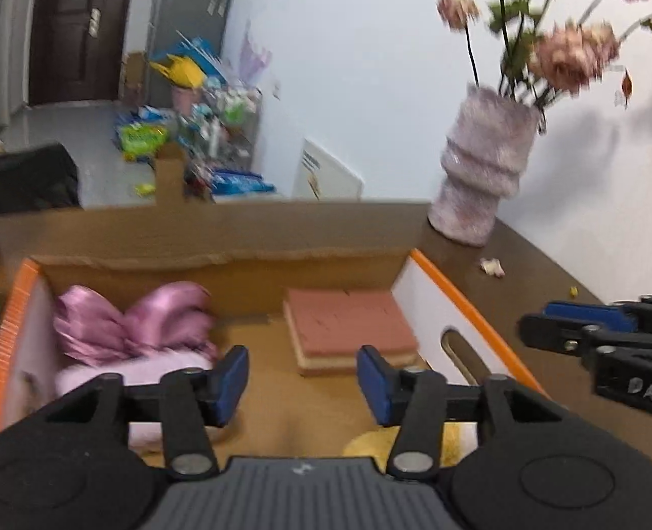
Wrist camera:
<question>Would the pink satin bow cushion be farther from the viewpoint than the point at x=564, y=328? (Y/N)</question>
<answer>Y</answer>
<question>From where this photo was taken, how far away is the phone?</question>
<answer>This image doesn't seem to have a phone in it.</answer>
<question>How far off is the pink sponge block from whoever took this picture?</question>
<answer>It's 29.5 cm away.</answer>
